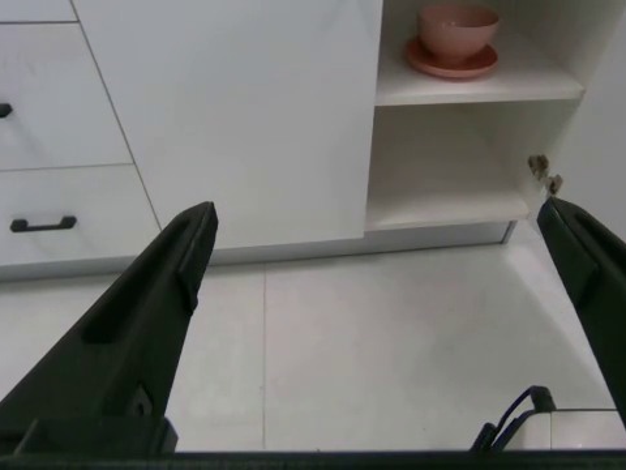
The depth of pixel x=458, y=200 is 890 mm.
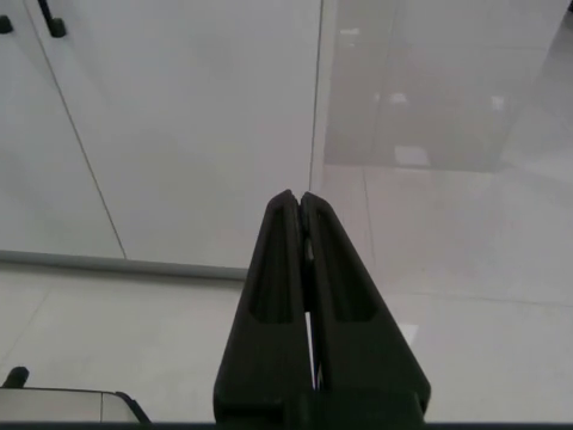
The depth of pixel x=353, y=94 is 1165 mm.
